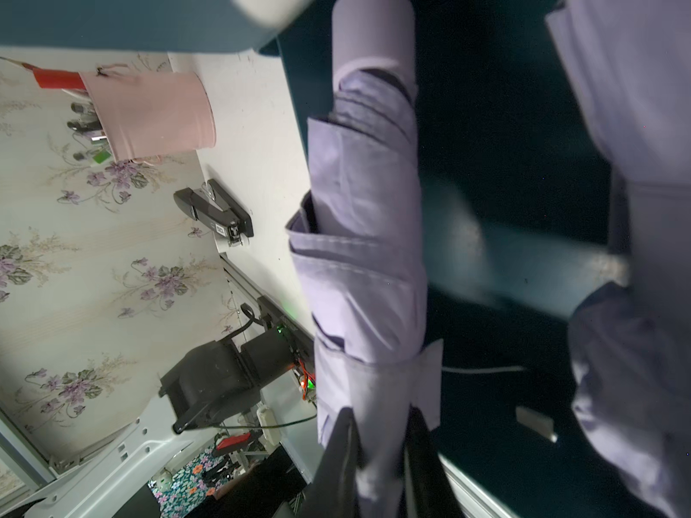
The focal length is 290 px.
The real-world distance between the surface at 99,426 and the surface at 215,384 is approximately 45.2 centimeters.
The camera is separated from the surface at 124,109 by 34.6 centimeters.
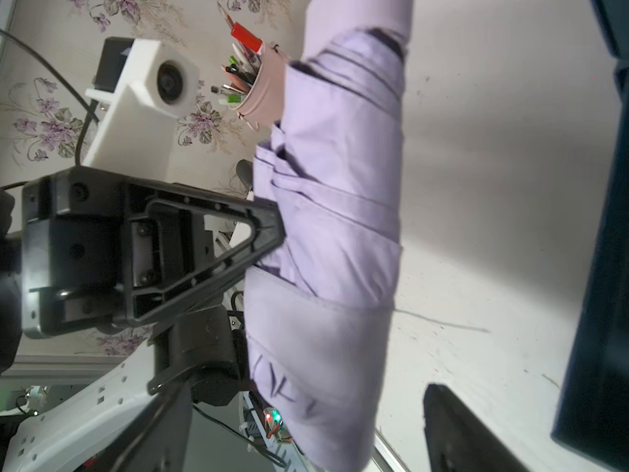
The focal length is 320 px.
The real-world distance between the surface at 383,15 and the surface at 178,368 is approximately 29.3 centimeters.
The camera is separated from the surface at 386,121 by 9.7 centimeters.
